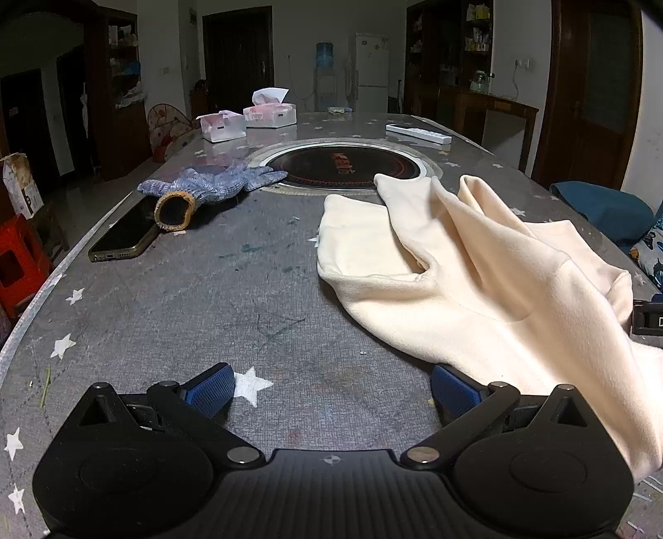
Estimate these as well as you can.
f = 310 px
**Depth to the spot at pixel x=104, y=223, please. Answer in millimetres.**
Somewhere near 328 millimetres.

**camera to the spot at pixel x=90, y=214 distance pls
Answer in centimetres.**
About 209 centimetres from the camera.

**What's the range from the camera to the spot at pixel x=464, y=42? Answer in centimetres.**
249 centimetres from the camera.

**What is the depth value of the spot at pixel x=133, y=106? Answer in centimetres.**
Around 266 centimetres.

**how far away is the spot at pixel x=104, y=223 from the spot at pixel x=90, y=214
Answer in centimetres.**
Around 266 centimetres.

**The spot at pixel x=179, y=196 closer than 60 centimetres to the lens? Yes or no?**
Yes

